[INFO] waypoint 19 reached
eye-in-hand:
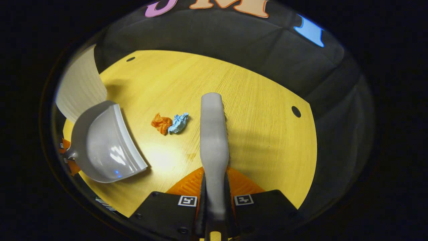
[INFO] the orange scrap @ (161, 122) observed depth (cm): 19
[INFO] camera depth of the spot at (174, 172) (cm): 17
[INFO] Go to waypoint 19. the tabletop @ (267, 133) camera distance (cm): 24
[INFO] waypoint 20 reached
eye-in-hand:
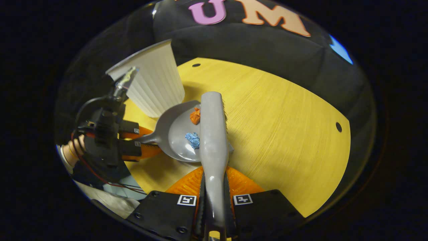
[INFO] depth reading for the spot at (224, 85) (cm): 32
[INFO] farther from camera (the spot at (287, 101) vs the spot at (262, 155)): spot at (287, 101)
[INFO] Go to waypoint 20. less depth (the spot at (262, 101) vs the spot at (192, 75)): spot at (262, 101)
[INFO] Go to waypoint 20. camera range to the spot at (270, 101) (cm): 27
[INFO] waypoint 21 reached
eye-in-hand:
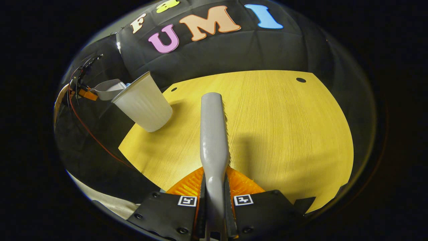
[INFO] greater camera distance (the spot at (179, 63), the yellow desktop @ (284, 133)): spot at (179, 63)
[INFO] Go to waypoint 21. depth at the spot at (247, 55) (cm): 37
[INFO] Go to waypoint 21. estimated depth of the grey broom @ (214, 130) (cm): 12
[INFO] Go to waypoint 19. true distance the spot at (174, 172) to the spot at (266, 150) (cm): 19
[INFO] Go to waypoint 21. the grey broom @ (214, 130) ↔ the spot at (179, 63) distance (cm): 60
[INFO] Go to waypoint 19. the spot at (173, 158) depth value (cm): 18
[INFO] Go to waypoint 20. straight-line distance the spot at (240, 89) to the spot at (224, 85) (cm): 6
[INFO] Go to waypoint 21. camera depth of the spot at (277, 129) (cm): 23
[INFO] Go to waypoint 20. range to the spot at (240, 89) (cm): 31
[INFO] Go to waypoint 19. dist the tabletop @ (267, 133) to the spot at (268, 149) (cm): 4
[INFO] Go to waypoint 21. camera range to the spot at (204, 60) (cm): 45
